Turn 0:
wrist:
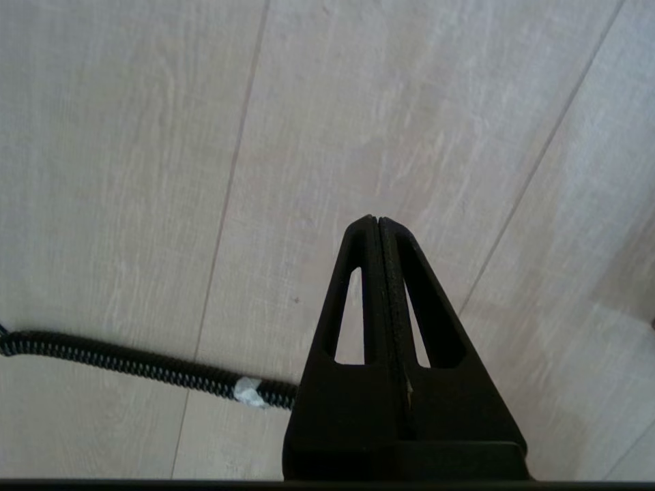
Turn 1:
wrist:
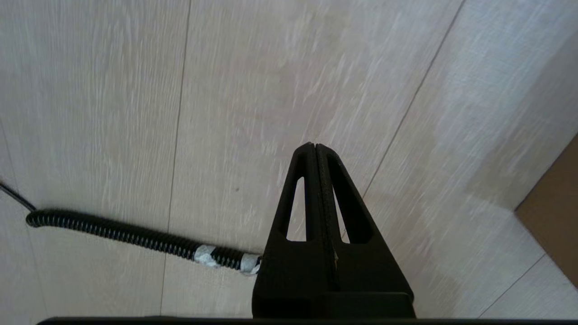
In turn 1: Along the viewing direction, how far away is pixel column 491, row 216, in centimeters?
26.8 cm
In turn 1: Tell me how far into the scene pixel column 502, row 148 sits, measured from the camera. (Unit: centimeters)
23.5 cm
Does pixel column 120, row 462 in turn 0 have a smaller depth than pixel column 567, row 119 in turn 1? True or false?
False
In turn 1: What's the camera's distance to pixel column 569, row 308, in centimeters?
31.0 cm
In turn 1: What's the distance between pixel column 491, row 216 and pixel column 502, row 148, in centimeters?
7.1 cm
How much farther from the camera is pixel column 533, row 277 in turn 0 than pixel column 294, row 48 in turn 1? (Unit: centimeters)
9.2 cm
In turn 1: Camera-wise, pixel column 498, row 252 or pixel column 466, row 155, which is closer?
Pixel column 466, row 155
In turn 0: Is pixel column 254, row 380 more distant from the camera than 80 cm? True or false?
False
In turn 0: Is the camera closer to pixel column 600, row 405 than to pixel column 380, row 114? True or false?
False
